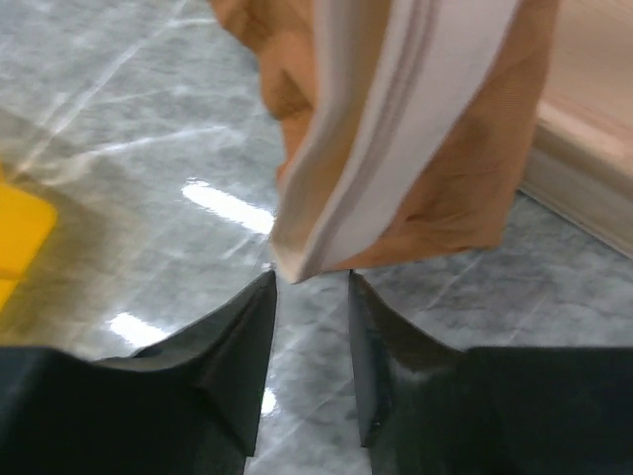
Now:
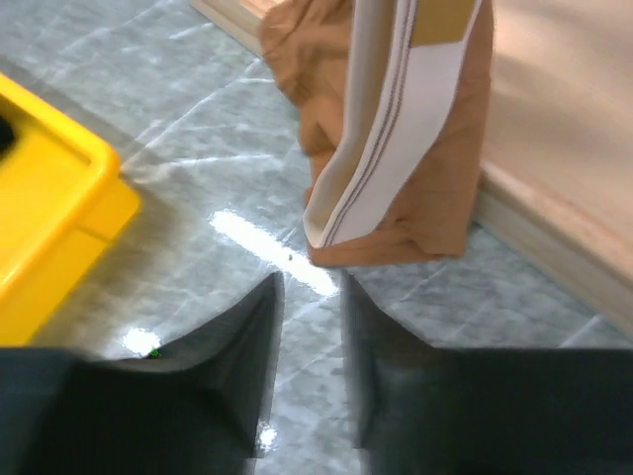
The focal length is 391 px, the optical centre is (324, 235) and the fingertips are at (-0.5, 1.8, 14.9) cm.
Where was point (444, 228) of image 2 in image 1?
[481, 216]
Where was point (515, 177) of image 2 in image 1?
[588, 123]
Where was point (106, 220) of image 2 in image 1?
[9, 248]
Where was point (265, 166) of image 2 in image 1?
[220, 143]
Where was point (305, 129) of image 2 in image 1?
[268, 82]
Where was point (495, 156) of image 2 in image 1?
[550, 93]
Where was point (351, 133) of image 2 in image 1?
[335, 93]
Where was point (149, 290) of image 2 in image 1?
[87, 333]
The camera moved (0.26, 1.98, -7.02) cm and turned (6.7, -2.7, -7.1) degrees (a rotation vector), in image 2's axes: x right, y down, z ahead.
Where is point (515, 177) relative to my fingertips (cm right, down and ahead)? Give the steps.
Same point in image 1: (588, 123)
Lens distortion: small
With the camera's turn undone = (588, 123) rotated by (-6.7, 2.7, 7.1) degrees = (619, 203)
Shift in x = 619 - 515 = 104 px
Pixels from centre = 619 - 324 = 295 px
Depth = (focal length * move right - pixels from centre * move ahead) / shift = (391 * 0.26 - 295 * (-7.02)) / 104 = (101.66 - (-2070.9)) / 104 = 2172.56 / 104 = 20.9 cm
Right of the camera = (x - centre x) * depth / focal length = (515 - 324) * 20.9 / 391 = 10.2 cm
Down from the camera = (y - centre y) * depth / focal length = (177 - 235) * 20.9 / 391 = -3.1 cm
Offset = (right, down, depth) - fingertips = (10.2, -3.1, 20.9) - (-0.5, 1.8, 14.9) = (10.7, -4.9, 6.0) cm
If I closed now, would that point be between the fingertips? no
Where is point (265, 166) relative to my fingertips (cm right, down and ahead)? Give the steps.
Same point in image 1: (220, 143)
Lens distortion: small
With the camera's turn undone = (220, 143) rotated by (-6.7, 2.7, 7.1) degrees = (250, 180)
Shift in x = 250 - 265 = -15 px
Pixels from centre = 250 - 324 = -74 px
Depth = (focal length * move right - pixels from centre * move ahead) / shift = (391 * 0.26 - (-74) * (-7.02)) / (-15) = (101.66 - 519.48) / (-15) = -417.82 / (-15) = 27.9 cm
Right of the camera = (x - centre x) * depth / focal length = (265 - 324) * 27.9 / 391 = -4.2 cm
Down from the camera = (y - centre y) * depth / focal length = (166 - 235) * 27.9 / 391 = -4.9 cm
Offset = (right, down, depth) - fingertips = (-4.2, -4.9, 27.9) - (-0.5, 1.8, 14.9) = (-3.7, -6.7, 13.0) cm
If I closed now, would that point be between the fingertips? no
